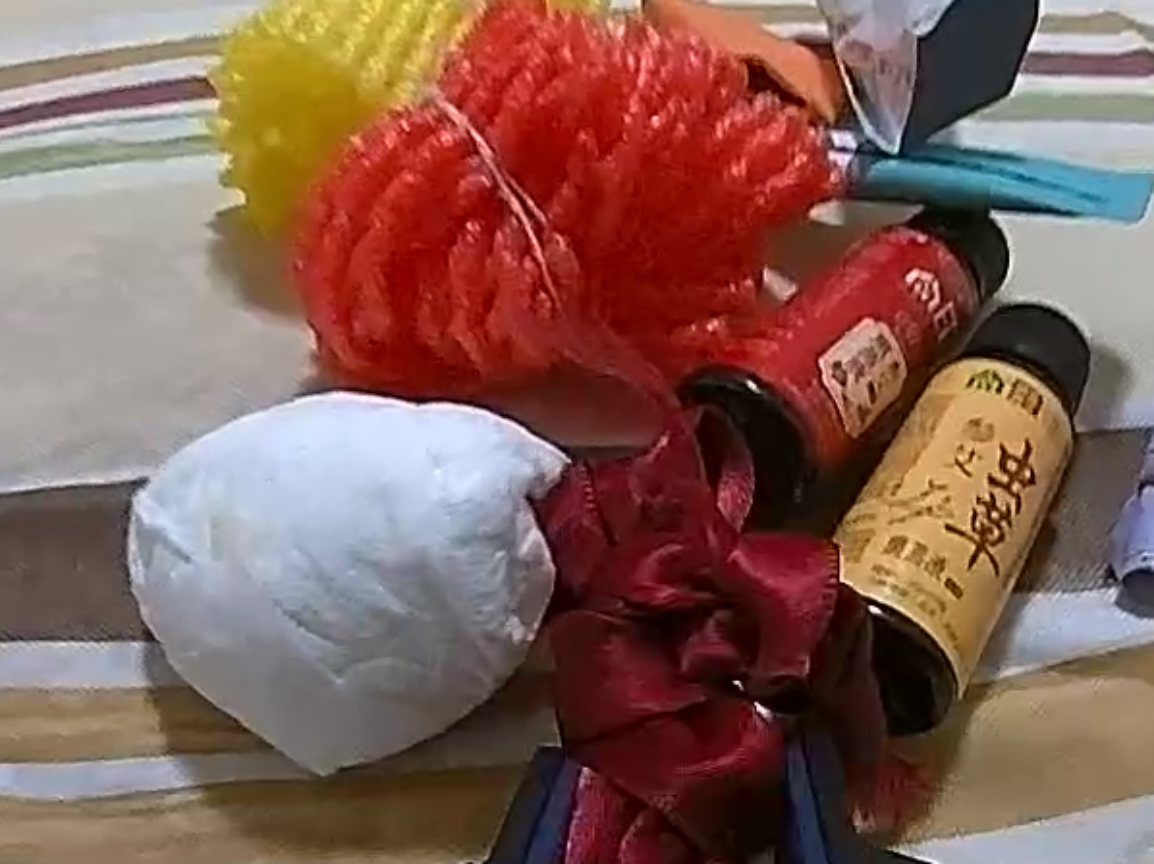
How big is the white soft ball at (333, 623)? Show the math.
Physical size ~ 4.4 cm
Edge pixels: (318, 772), (358, 394)
Apparent size = sqrt((358 - 318)**2 + (772 - 394)**2) = 380 px
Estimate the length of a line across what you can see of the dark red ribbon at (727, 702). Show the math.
Physical size ~ 3.2 cm
Edge pixels: (558, 714), (875, 692)
Apparent size = sqrt((875 - 558)**2 + (714 - 692)**2) = 318 px
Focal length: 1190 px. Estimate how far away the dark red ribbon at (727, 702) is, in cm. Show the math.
Depth = focal length * physical size / apparent size = 1190 * 3.2 / 318 = 12.0 cm
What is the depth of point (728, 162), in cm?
16.6
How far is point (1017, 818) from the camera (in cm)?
13.9
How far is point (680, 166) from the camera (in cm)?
15.9
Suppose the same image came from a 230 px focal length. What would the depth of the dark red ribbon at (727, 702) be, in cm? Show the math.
Depth = focal length * physical size / apparent size = 230 * 3.2 / 318 = 2.3 cm
